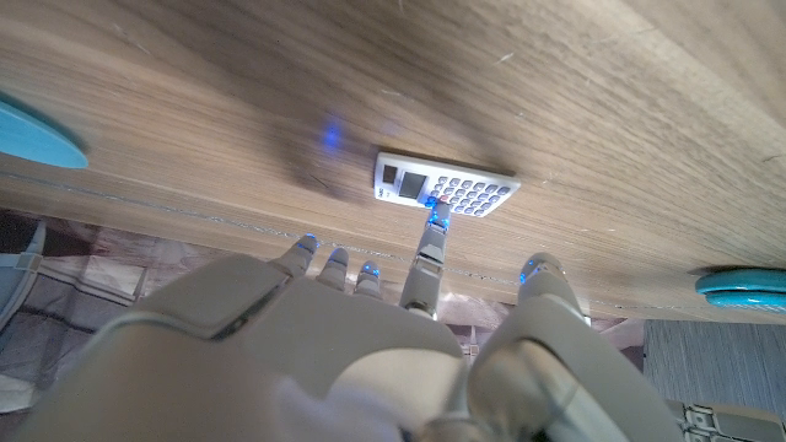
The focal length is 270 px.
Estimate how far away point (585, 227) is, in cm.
22.0
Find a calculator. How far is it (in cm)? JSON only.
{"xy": [415, 182], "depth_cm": 16.8}
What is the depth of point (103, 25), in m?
0.103
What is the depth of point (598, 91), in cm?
10.2
